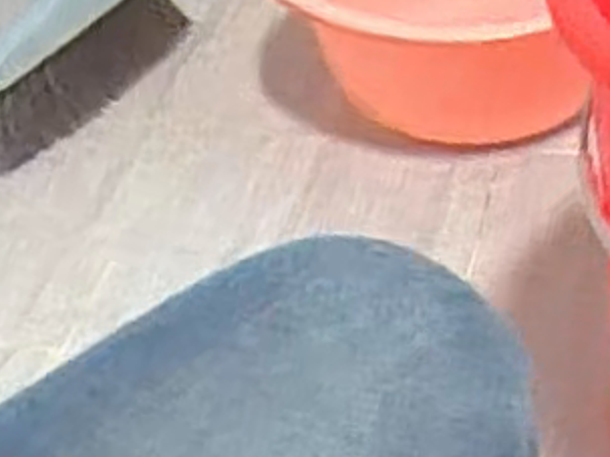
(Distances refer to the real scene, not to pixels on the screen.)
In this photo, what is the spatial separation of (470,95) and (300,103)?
0.168 meters

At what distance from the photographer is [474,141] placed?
1.127m

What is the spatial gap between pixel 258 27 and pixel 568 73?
0.327 meters

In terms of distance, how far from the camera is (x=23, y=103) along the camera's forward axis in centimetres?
119.2

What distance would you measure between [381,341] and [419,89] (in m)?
0.781

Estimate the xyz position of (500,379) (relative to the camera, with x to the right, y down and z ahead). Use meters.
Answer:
(0.057, 0.044, 0.364)

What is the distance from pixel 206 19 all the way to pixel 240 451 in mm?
942

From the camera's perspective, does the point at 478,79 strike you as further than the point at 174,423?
Yes

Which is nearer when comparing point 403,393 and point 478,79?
point 403,393

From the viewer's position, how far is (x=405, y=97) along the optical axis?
112.9 centimetres

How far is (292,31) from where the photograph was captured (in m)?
1.174

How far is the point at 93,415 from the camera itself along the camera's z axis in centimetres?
35.9

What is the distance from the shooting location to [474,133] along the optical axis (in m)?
1.130

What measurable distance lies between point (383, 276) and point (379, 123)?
0.803 metres

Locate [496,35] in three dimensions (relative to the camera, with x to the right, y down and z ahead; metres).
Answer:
(0.153, -0.155, 0.999)

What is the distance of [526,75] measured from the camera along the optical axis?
1029 millimetres

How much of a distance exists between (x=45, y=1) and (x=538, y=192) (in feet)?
1.570

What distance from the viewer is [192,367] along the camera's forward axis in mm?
355

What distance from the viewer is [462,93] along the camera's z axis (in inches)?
42.81

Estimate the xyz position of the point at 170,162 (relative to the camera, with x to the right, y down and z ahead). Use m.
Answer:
(-0.122, -0.061, 1.202)
